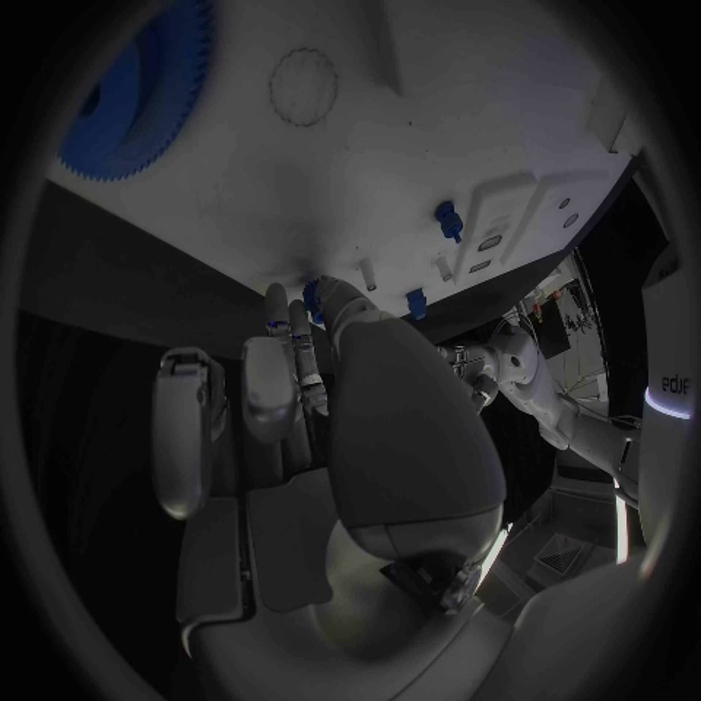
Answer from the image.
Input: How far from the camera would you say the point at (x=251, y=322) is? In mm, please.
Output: It's 176 mm away.
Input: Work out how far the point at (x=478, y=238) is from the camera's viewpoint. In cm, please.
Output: It's roughly 12.8 cm from the lens.
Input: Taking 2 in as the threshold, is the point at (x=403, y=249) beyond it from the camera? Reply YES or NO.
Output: YES
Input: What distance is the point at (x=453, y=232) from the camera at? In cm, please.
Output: Depth: 10.5 cm.
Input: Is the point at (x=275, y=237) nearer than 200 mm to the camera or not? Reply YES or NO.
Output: YES
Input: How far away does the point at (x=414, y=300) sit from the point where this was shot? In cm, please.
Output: Close to 20.4 cm.
